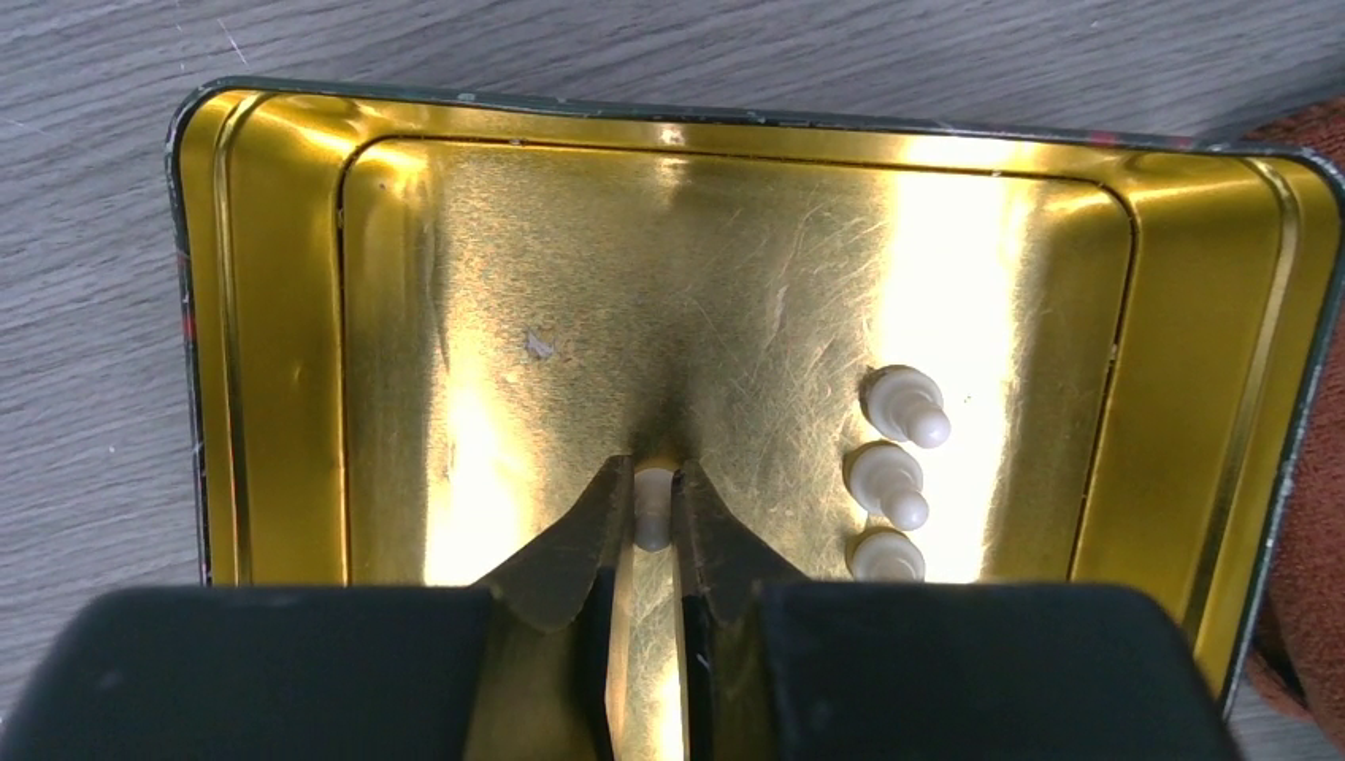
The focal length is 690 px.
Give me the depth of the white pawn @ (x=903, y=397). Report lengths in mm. It's about 142 millimetres away.
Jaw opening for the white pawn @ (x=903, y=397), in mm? Best guess: 17 millimetres.
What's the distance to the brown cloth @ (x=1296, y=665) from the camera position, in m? I'd estimate 0.127 metres.
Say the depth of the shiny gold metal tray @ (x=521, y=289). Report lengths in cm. The camera is 15.1 centimetres from the shiny gold metal tray @ (x=521, y=289).
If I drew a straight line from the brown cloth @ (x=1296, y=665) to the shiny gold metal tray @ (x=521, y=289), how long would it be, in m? Roughly 0.169 metres in a straight line.
